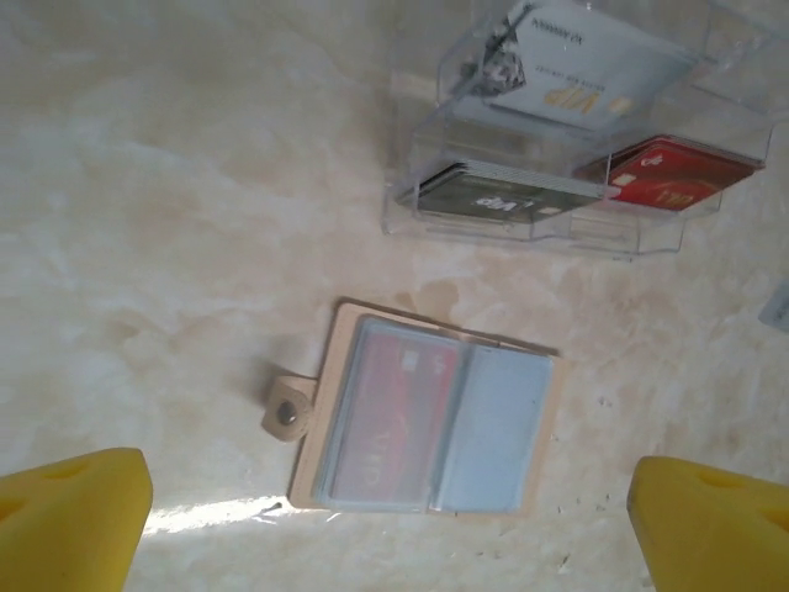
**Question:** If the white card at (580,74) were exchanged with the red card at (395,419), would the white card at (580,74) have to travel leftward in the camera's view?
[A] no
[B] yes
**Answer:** B

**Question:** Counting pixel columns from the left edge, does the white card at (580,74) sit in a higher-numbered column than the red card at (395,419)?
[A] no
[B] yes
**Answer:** B

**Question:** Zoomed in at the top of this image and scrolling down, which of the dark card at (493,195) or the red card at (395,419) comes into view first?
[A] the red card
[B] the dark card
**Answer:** B

